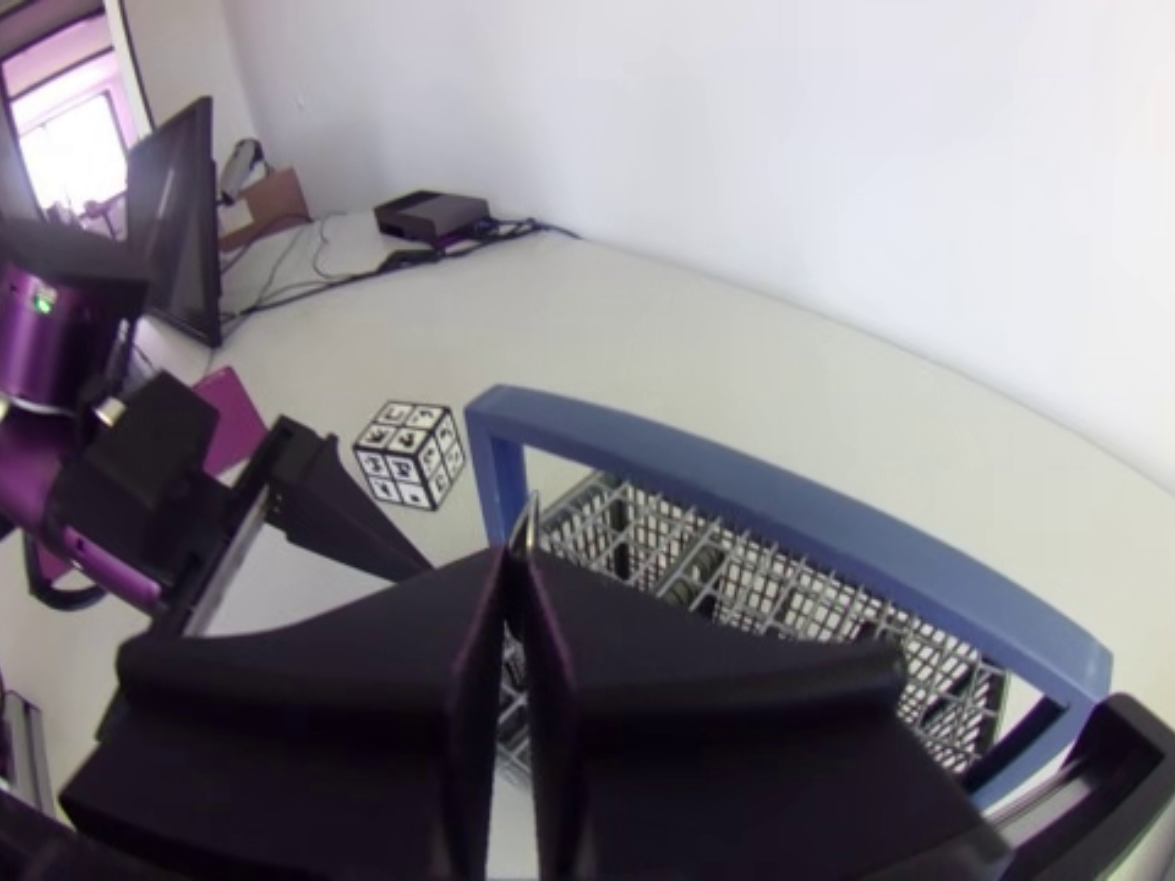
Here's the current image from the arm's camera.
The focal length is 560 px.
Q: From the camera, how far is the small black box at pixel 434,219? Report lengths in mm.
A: 885 millimeters
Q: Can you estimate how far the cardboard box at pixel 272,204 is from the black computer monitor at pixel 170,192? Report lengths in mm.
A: 1204 millimeters
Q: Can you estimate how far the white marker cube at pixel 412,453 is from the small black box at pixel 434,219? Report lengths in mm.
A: 603 millimeters
